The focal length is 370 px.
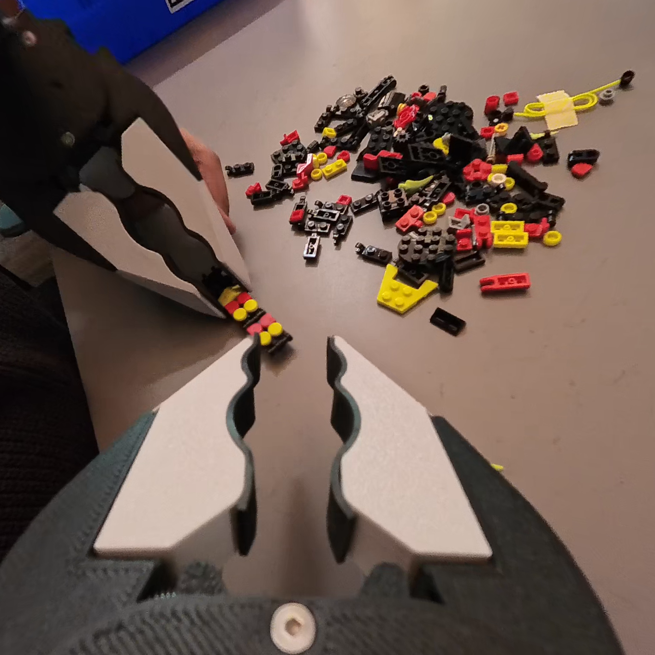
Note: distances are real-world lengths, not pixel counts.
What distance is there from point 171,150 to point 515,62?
9.91 inches

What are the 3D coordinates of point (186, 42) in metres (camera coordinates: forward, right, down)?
(0.428, -0.157, -0.301)

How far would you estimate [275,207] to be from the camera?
273 millimetres

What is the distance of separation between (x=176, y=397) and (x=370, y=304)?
143 millimetres

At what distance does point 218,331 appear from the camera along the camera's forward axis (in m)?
0.23

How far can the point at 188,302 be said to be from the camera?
0.21m

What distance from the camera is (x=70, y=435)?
18.5 centimetres

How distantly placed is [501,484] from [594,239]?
189 millimetres

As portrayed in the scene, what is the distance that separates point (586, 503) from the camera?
152 millimetres

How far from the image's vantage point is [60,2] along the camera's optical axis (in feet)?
1.21

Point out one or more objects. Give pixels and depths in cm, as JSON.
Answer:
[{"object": "smooth grey counter", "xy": [572, 407], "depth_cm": 17.2}]

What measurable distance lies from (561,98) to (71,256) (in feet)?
1.19

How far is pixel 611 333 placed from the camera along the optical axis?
18.7 centimetres

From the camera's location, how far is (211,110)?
35.2cm

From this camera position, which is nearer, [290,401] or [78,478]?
[78,478]

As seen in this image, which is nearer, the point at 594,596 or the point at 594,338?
the point at 594,596

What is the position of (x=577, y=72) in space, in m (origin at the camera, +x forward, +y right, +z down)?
(0.283, 0.160, -0.163)

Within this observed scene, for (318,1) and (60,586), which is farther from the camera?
(318,1)
